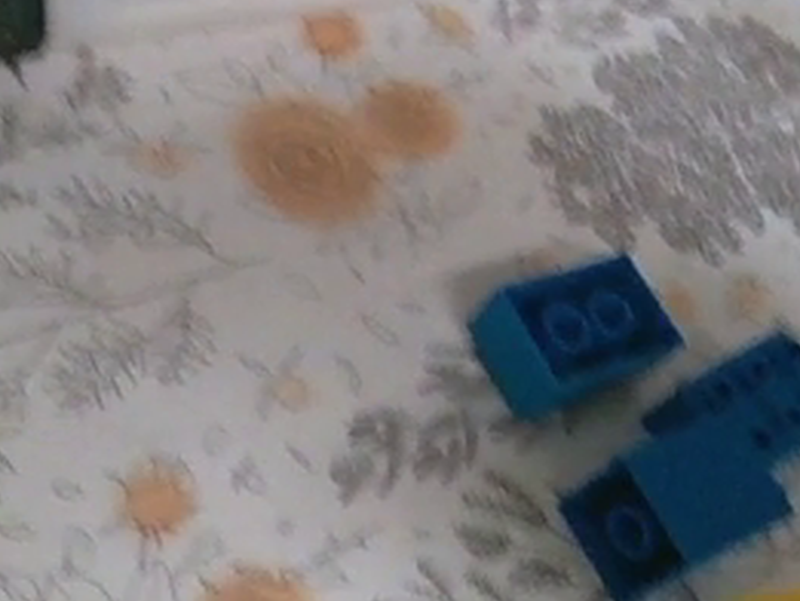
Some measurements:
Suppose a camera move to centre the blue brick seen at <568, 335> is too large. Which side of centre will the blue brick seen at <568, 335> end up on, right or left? left
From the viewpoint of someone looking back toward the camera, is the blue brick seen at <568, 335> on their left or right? left
